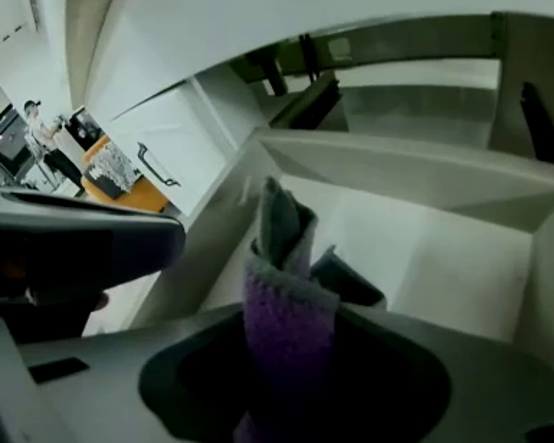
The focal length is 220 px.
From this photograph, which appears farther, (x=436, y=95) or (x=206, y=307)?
(x=436, y=95)

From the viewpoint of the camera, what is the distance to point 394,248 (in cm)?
14.5

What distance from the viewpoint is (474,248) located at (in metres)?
0.115

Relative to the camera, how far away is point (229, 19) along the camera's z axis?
0.077m

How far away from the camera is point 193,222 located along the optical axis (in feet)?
0.582

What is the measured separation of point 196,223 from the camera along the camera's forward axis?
180mm

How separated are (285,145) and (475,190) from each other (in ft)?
0.485

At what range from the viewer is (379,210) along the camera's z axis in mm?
163

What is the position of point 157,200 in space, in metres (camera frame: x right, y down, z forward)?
(-0.628, -0.097, 1.080)

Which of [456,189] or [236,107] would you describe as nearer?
[456,189]

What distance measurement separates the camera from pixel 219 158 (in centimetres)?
21.9

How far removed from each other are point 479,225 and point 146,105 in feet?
1.129

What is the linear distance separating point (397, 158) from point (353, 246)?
0.243 feet

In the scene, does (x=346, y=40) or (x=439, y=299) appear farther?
(x=346, y=40)

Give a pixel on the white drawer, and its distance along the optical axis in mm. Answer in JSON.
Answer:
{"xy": [455, 252], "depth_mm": 121}

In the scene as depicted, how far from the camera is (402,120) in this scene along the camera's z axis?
18.15 inches

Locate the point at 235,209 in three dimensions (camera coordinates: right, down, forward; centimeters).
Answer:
(-3.9, -1.1, 20.4)

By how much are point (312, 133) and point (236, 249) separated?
0.133 meters
